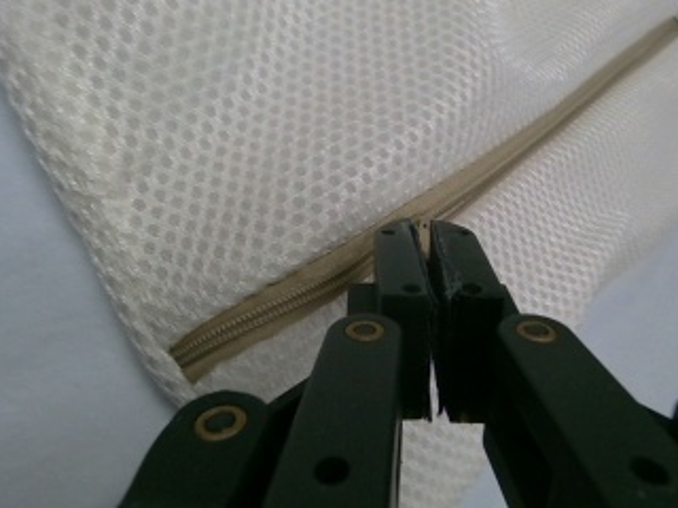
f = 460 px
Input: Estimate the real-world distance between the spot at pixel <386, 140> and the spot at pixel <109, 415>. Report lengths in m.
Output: As the crow flies, the spot at pixel <386, 140> to the spot at pixel <109, 415> is 0.111 meters.
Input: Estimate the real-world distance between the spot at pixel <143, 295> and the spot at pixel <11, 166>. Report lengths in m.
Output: As the crow flies, the spot at pixel <143, 295> to the spot at pixel <11, 166> is 0.043 meters.
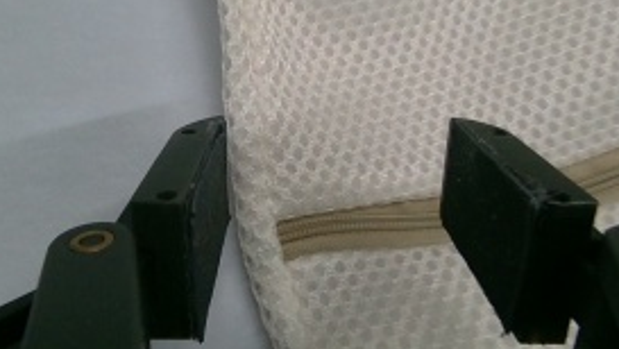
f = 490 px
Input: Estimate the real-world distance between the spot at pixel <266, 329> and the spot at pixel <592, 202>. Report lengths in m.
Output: As the crow flies, the spot at pixel <266, 329> to the spot at pixel <592, 202> is 0.064 meters.
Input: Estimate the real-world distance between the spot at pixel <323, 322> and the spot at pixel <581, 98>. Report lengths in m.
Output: As the crow flies, the spot at pixel <323, 322> to the spot at pixel <581, 98> is 0.117 meters.
